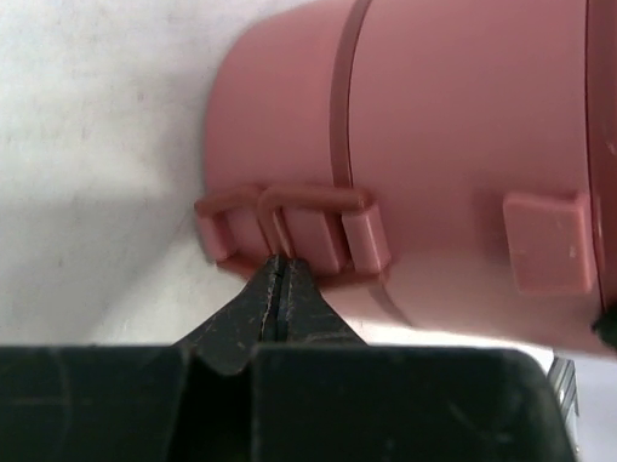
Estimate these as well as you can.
How far into the scene is point (x=566, y=131), counting from the camera? Measure in inches.
Approximately 4.0 inches.
what depth is point (x=375, y=86) at
Measure in inches.
Approximately 5.0 inches.
Work out how far point (x=411, y=286) is from the camera's viewpoint. Measure in inches.
Approximately 5.5 inches.
Please tell me the depth of point (x=279, y=159) as seen from the camera. Measure in inches.
Approximately 5.9 inches.
Check if point (x=188, y=263) is closer to camera than point (x=36, y=9).
No.
